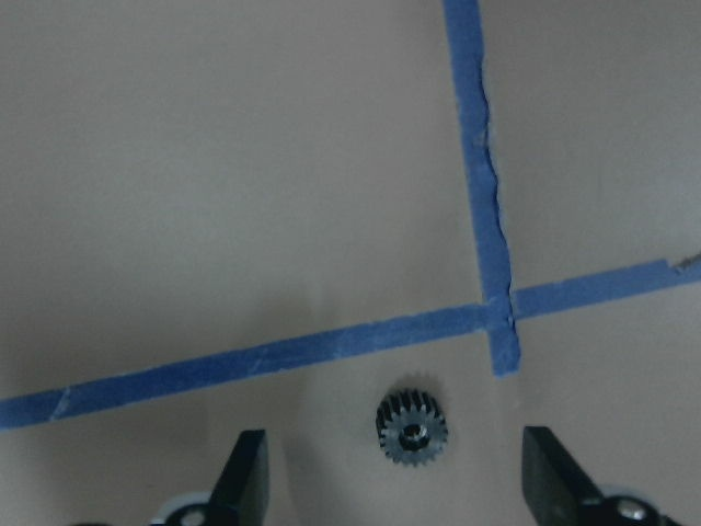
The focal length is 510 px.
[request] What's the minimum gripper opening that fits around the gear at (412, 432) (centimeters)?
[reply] 2.2 centimeters
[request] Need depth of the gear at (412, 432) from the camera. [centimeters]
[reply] 16.1 centimeters
